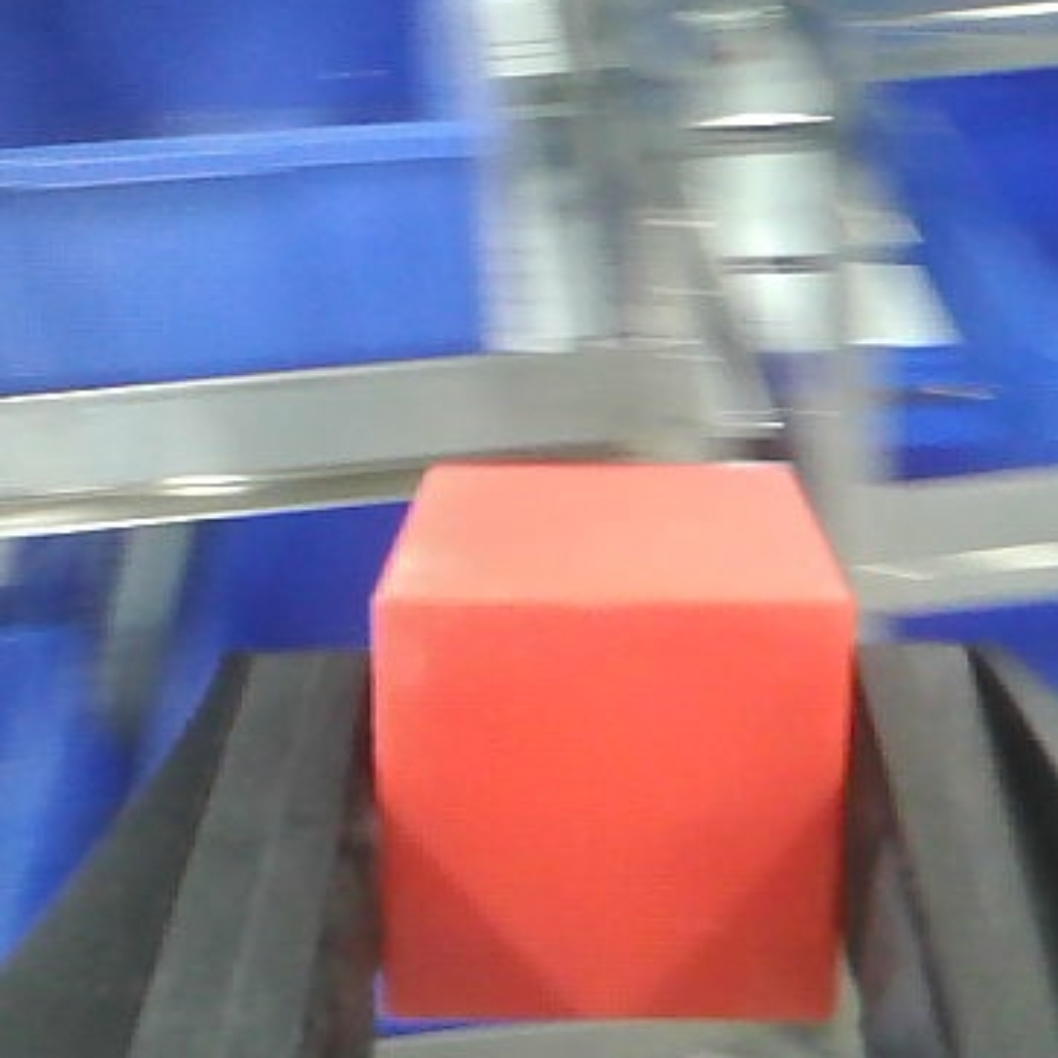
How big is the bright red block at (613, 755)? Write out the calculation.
True span ≈ 4.4 cm
Edges: (613, 464), (613, 1018)
Span in pixels = 1018 - 464 = 554 px
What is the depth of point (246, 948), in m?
0.079
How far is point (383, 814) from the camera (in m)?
0.103
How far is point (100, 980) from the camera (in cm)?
7.6
